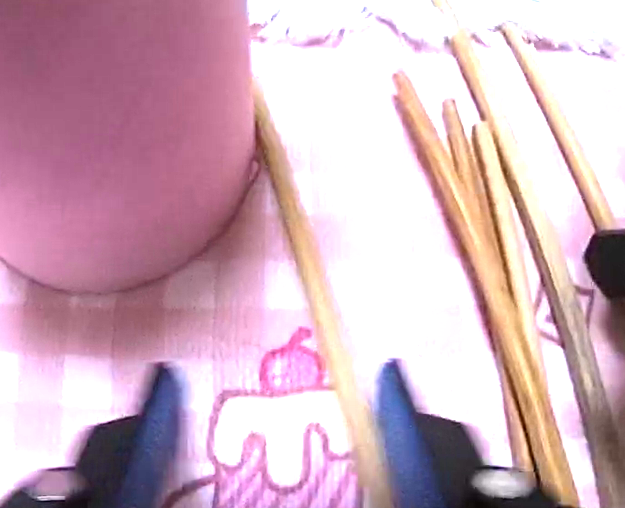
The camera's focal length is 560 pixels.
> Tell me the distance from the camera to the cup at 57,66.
59 mm
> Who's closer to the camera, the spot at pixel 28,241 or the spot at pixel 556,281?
the spot at pixel 28,241
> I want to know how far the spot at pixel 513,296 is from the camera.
137 mm
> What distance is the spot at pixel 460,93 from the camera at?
159 mm
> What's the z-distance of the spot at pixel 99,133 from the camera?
75 mm
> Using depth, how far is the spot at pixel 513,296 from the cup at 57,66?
117 mm
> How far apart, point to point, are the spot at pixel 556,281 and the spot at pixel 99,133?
117 mm
